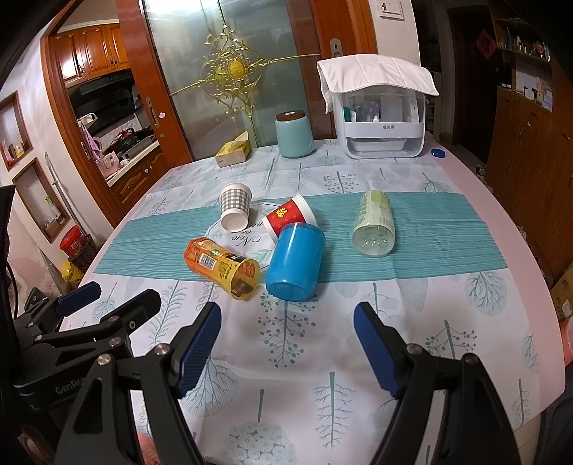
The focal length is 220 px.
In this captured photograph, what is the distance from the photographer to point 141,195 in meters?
1.41

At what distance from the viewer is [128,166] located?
1242mm

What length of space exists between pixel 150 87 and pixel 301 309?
98.8cm

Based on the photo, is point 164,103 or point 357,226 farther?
point 164,103

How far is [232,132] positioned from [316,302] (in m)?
0.76

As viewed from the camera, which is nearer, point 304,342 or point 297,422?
point 297,422

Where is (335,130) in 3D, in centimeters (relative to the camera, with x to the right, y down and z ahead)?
(17.9, -43.9, 72.8)

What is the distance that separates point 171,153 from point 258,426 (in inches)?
40.51

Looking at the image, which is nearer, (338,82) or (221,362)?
(221,362)

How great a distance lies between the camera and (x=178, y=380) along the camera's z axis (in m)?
0.06

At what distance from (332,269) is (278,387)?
0.619 ft

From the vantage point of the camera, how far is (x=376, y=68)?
36.8 centimetres

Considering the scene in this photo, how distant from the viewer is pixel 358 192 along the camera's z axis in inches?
17.86

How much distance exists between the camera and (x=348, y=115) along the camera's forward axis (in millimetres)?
483

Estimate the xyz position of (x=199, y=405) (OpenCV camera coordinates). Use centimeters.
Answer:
(-11.3, 20.5, 21.0)

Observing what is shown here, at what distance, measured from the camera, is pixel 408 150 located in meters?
0.53

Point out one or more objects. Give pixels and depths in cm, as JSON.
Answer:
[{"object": "red paper cup", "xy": [289, 218], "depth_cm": 34.5}, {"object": "pale green bottle", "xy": [373, 223], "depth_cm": 29.0}, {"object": "grey checked paper cup", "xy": [235, 207], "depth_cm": 40.2}, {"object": "blue plastic cup", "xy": [294, 261], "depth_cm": 28.3}, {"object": "orange-yellow can", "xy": [222, 263], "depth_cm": 29.7}]

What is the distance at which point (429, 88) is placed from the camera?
0.35 meters
